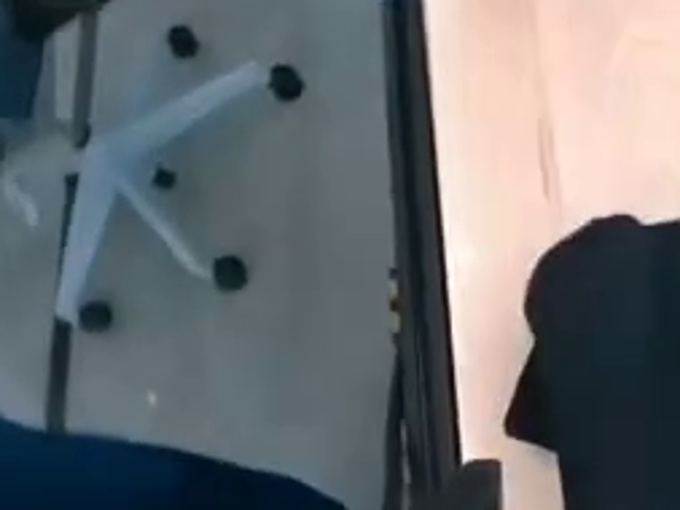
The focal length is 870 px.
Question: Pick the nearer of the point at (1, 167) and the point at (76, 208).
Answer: The point at (1, 167).

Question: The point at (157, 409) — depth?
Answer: 5.7 feet.

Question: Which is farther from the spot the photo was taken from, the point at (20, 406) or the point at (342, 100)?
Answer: The point at (20, 406).

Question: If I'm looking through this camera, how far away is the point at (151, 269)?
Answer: 6.2 feet.

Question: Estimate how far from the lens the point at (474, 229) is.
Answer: 1.1 feet.

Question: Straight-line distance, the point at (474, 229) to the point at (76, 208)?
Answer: 5.5 feet.

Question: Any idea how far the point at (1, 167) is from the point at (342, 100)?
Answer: 1.9 feet.

